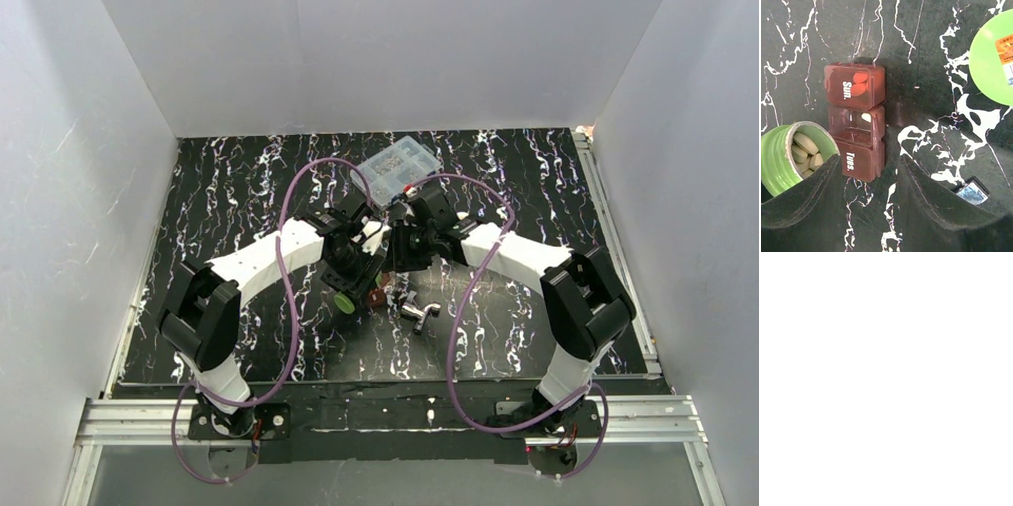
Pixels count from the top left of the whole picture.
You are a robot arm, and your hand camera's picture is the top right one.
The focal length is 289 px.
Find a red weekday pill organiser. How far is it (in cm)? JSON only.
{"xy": [856, 121], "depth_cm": 20.9}
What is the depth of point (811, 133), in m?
0.176
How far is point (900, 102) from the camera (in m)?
0.206
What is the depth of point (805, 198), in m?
0.088
